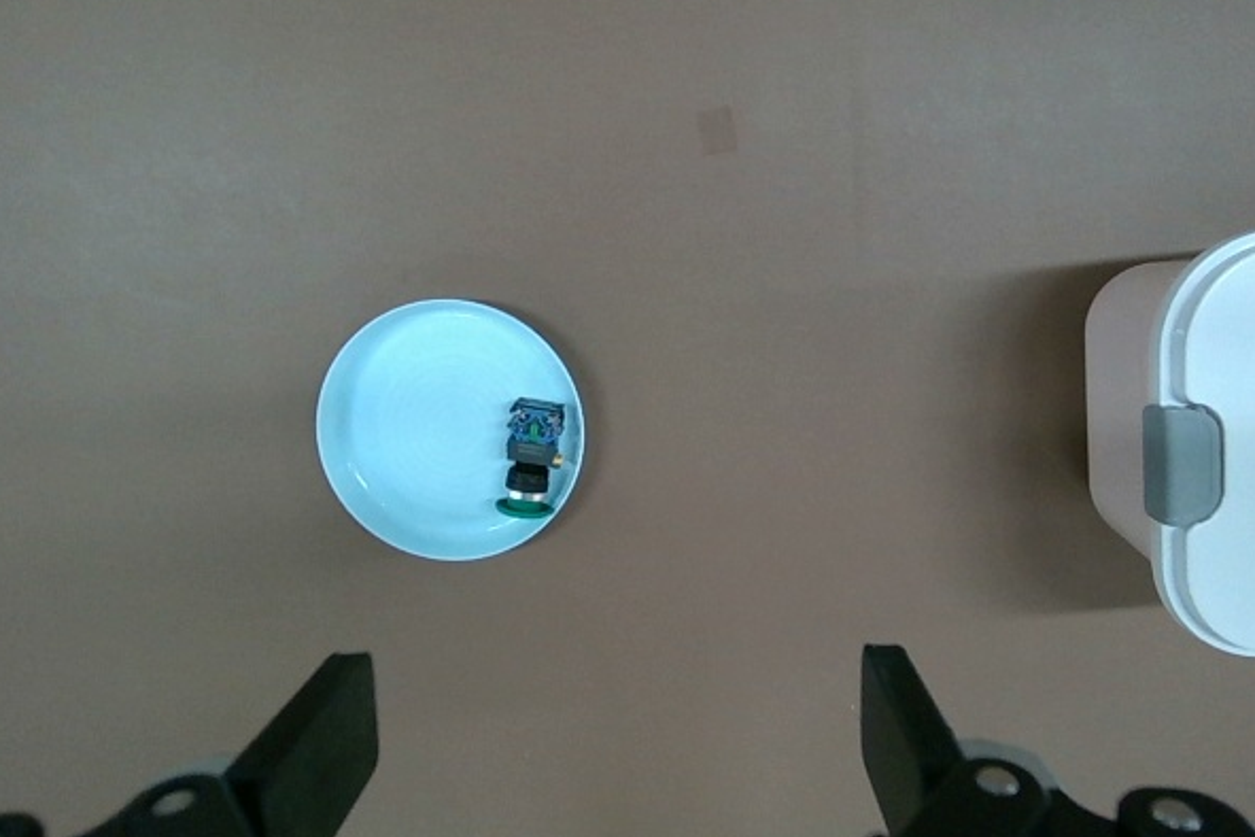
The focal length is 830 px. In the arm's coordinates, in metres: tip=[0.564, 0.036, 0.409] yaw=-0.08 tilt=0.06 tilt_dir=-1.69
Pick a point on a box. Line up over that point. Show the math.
Box: at (1241, 438)
Spot straight below the gripper: (663, 350)
Offset right in the image ≈ 0.315 m
Offset up in the image ≈ -0.032 m
Image right, in the arm's axes = (cos(yaw), sin(yaw)) = (cos(-0.08), sin(-0.08)) = (0.997, -0.080)
Image up, in the arm's axes = (-sin(yaw), cos(yaw)) = (0.080, 0.997)
Move = offset right · image right + offset up · image up = 0.315 · (0.997, -0.080) + (-0.032) · (0.080, 0.997) = (0.311, -0.057) m
Target = tip + move = (0.564, 0.036) + (0.311, -0.057) = (0.875, -0.021) m
Distance to move = √(0.311² + (-0.057)²) = 0.316 m
Already lined up (within 0.02 m)? 0.316 ≥ 0.02, so no
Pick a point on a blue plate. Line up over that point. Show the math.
Blue plate: at (453, 430)
Spot straight below the gripper: (663, 350)
Offset right in the image ≈ -0.149 m
Offset up in the image ≈ -0.054 m
Image right, in the arm's axes = (cos(yaw), sin(yaw)) = (cos(-0.08), sin(-0.08)) = (0.997, -0.080)
Image up, in the arm's axes = (-sin(yaw), cos(yaw)) = (0.080, 0.997)
Move = offset right · image right + offset up · image up = -0.149 · (0.997, -0.080) + (-0.054) · (0.080, 0.997) = (-0.153, -0.042) m
Target = tip + move = (0.564, 0.036) + (-0.153, -0.042) = (0.411, -0.006) m
Distance to move = √((-0.153)² + (-0.042)²) = 0.159 m
Already lined up (within 0.02 m)? 0.159 ≥ 0.02, so no
